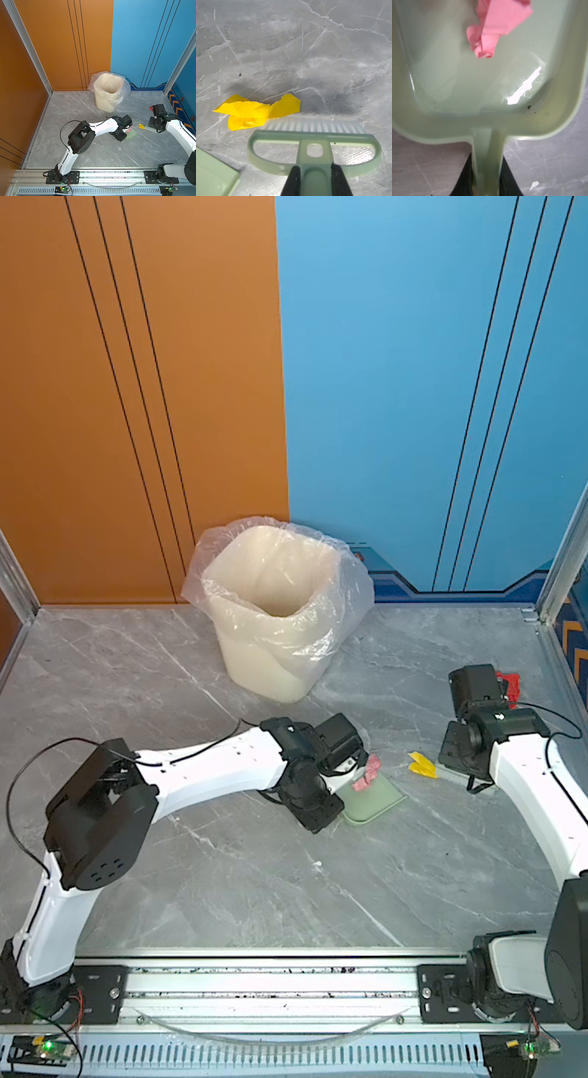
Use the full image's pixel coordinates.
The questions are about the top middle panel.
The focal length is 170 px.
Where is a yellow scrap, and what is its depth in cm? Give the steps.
Location: (255, 111)
Edges: (225, 114), (300, 102)
Apparent size = √((300 - 225)² + (114 - 102)²) = 76 px
Actual size ≈ 8.6 cm
Depth = focal length × actual size / apparent size = 170 × 8.6 / 76 = 19.2 cm
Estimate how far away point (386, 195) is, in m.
0.205
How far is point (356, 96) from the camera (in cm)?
20.6
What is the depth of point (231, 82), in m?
0.201
